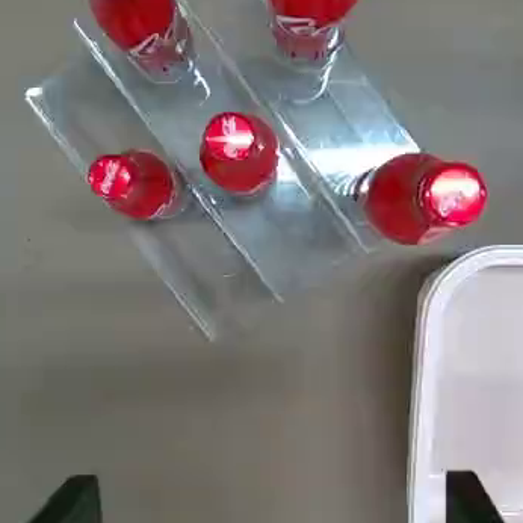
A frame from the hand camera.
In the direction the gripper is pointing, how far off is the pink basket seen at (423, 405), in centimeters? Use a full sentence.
The along-axis distance from the fingertips to the pink basket seen at (423, 405) works out to 29 centimeters.
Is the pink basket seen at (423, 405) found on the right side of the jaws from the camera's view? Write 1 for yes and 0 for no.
1
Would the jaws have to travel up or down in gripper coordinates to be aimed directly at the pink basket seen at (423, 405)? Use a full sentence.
To aim directly at the pink basket seen at (423, 405), the end effector must shift, in its own frame, down.
